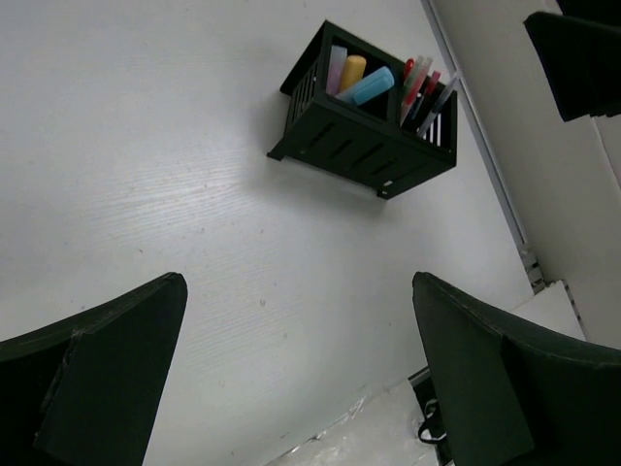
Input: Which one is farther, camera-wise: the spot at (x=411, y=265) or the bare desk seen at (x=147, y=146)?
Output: The spot at (x=411, y=265)
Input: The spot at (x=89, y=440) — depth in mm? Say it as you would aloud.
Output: Eighty-six millimetres
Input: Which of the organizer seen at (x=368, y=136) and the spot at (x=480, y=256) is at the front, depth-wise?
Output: The organizer seen at (x=368, y=136)
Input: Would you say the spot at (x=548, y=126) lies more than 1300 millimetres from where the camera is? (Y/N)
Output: N
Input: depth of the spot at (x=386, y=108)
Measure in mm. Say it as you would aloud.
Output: Four hundred six millimetres
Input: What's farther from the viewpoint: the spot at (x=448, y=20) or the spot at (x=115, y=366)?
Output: The spot at (x=448, y=20)
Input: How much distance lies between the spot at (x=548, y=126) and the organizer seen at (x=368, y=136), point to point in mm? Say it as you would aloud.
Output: Four hundred thirteen millimetres
